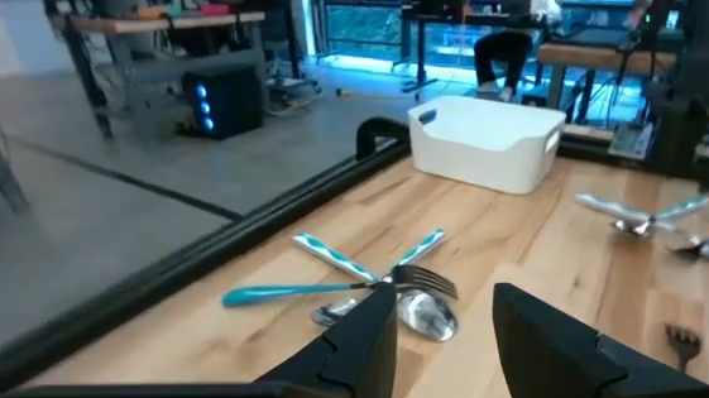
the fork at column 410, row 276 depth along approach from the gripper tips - 22.6 cm
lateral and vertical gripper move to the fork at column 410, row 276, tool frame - left by 0.9 cm, down by 10.3 cm
